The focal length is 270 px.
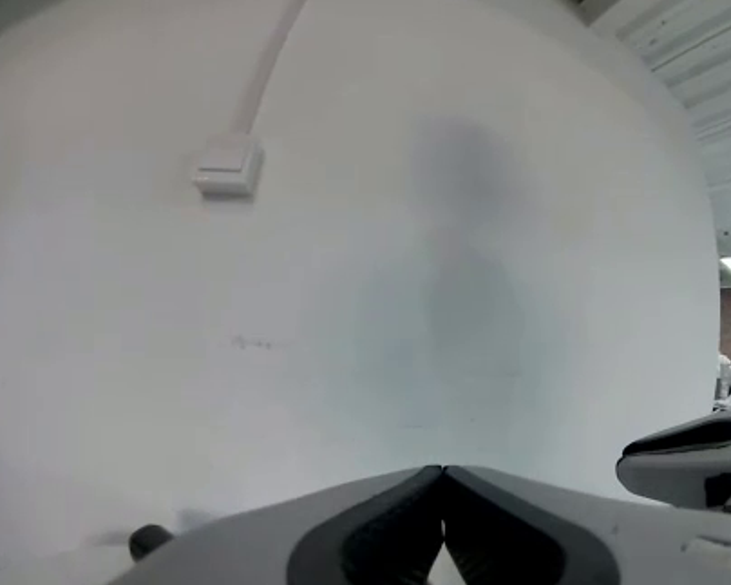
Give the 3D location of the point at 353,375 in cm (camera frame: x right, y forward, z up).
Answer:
(-2.2, 42.2, -13.0)

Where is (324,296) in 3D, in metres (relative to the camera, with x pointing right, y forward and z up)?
(-0.063, 0.433, -0.005)

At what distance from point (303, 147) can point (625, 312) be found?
83.6cm

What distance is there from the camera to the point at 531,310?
1.554 feet

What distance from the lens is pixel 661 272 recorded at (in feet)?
1.833

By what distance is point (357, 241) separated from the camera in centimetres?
45.0

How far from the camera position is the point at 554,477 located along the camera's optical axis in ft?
1.410

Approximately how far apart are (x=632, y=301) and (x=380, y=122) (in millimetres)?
769

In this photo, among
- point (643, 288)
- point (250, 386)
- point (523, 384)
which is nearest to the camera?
point (250, 386)

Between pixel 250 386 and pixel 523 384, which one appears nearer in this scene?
pixel 250 386

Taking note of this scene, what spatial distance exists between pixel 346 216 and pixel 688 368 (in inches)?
50.88

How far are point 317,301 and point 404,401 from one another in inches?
8.37

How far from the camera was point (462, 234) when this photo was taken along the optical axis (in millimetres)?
474

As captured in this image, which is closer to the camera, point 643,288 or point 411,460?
point 411,460

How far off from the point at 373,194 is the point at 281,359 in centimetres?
30.1

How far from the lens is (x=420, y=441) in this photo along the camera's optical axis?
41.7cm

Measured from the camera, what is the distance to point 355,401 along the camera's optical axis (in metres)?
0.417

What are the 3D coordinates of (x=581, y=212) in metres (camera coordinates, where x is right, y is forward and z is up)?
(0.505, 0.525, 0.217)

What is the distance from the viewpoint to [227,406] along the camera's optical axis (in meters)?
0.394

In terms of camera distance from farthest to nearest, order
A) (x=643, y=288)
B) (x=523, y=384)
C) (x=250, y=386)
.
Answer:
(x=643, y=288) > (x=523, y=384) > (x=250, y=386)

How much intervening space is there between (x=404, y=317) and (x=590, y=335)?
1.511 feet

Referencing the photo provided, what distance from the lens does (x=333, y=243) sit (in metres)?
0.446
